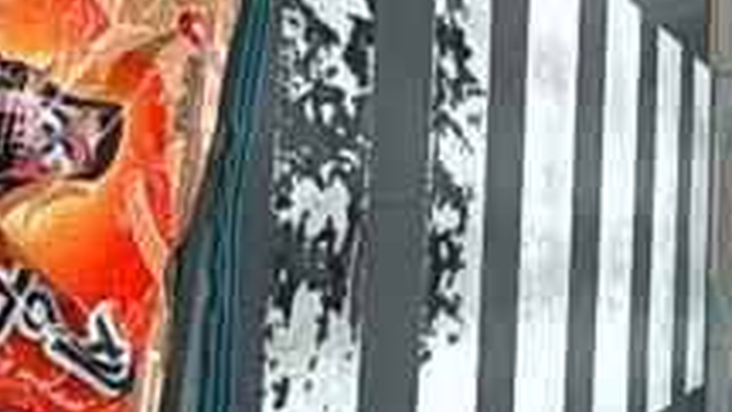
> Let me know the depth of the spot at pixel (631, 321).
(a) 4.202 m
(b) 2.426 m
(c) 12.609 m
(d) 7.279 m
a
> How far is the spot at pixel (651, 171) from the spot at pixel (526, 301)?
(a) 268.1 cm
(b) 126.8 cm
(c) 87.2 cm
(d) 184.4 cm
d
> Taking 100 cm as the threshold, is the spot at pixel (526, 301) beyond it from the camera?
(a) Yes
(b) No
a
